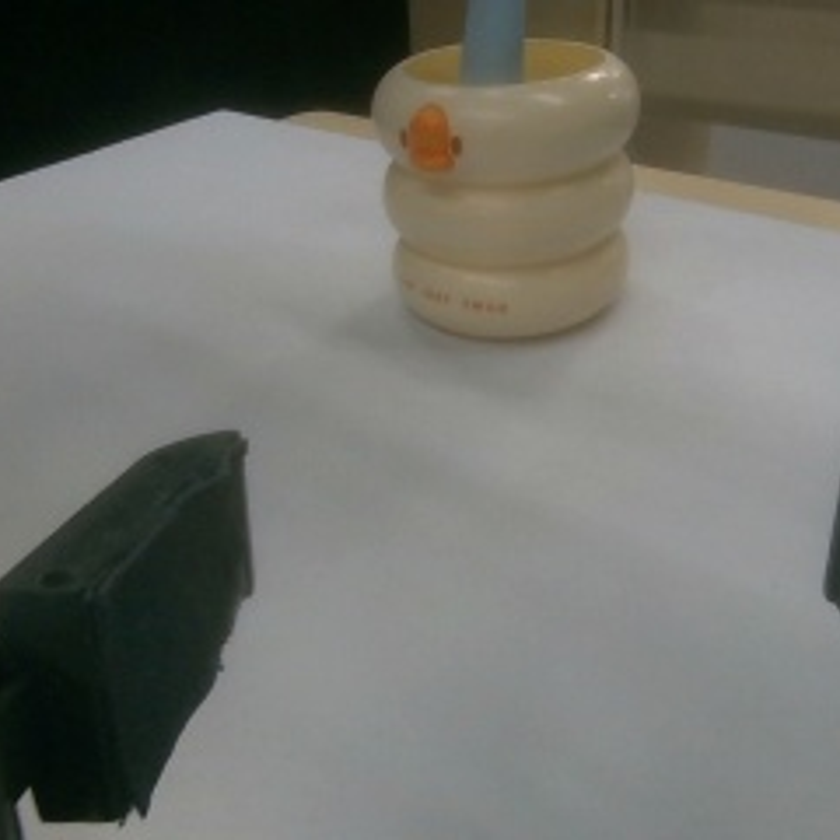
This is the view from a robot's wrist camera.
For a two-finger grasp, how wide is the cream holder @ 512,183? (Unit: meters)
about 0.097 meters
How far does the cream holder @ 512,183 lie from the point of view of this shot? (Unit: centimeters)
about 27.8 centimeters
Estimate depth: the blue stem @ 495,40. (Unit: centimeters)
about 27.4 centimeters
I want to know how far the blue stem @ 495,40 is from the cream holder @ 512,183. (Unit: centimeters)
about 5.2 centimeters
